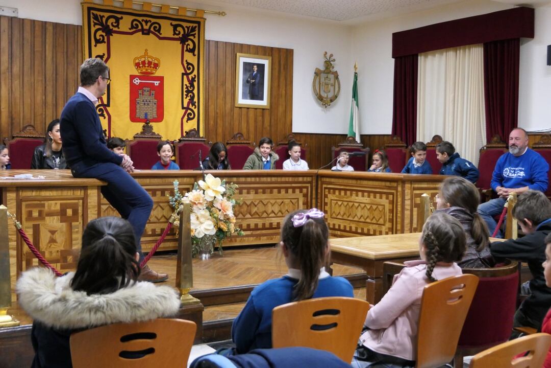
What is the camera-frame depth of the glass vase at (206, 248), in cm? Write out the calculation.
Edges: (208, 235), (206, 259)
Physical size across the view ≈ 21.4 cm
Size in pixels = √((208 - 206)² + (259 - 235)²) = 24 px
Focal length ≈ 580 px
Distance from the camera = focal length · physical size / size in pixels = 580 · 21.4 / 24 = 517.2 cm
